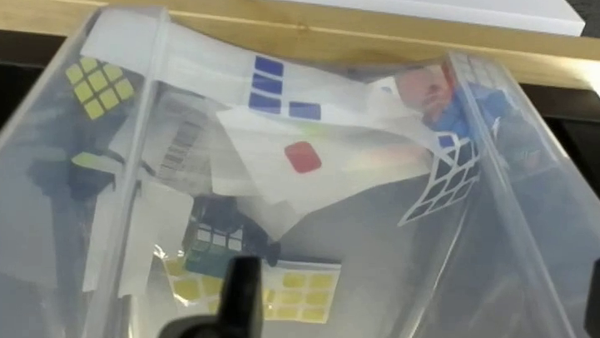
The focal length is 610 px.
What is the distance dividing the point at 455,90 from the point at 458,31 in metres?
0.07

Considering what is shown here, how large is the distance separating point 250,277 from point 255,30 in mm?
248

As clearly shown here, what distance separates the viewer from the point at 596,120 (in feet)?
1.20

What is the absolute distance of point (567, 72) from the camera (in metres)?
0.39

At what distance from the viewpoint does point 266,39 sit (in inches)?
14.46

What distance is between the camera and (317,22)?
372 mm

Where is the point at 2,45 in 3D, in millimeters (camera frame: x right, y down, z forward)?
(-164, -68, 347)

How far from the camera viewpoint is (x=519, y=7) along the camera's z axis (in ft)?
1.42

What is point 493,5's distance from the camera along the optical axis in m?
0.43

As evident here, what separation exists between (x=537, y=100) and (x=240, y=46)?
18.3cm

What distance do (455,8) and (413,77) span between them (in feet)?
0.28

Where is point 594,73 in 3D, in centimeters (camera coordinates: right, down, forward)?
(18.7, -6.0, 39.0)

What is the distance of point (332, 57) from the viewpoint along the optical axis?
37.6 centimetres

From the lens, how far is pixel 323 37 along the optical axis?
14.47 inches

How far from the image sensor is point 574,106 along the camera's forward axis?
0.38 m

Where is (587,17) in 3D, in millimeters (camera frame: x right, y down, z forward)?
(624, -326, 1340)
